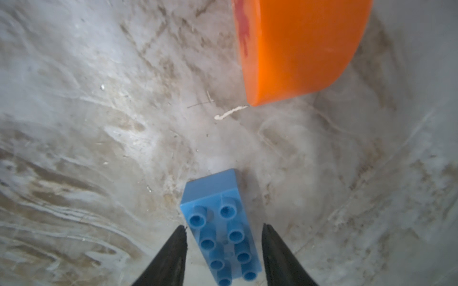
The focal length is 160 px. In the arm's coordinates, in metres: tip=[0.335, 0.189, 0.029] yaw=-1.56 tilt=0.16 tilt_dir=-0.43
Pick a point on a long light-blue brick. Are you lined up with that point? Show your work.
Long light-blue brick: at (219, 231)
Where the gripper would land: (226, 233)
Offset right in the image ≈ -0.004 m
Offset up in the image ≈ 0.006 m
Image right, in the arm's axes = (cos(yaw), sin(yaw)) = (cos(-1.56), sin(-1.56)) = (0.011, -1.000)
Image up, in the arm's axes = (-sin(yaw), cos(yaw)) = (1.000, 0.011)
Move = offset right · image right + offset up · image up = -0.004 · (0.011, -1.000) + 0.006 · (1.000, 0.011) = (0.006, 0.004) m
Target = tip + move = (0.335, 0.189) + (0.006, 0.004) = (0.341, 0.193) m
Length of the move = √(0.006² + 0.004²) = 0.007 m
Lined up (within 0.02 m)? 0.007 < 0.02, so yes
